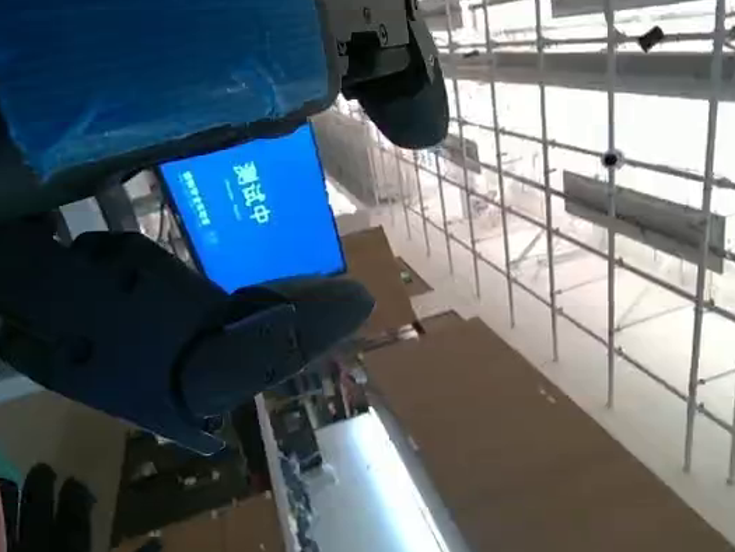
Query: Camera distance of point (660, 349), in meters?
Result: 3.25 metres
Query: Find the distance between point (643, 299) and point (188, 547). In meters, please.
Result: 2.91 metres
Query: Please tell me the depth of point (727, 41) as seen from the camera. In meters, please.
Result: 2.28 metres
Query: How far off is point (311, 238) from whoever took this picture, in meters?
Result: 1.54 metres
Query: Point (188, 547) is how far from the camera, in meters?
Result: 2.80 metres
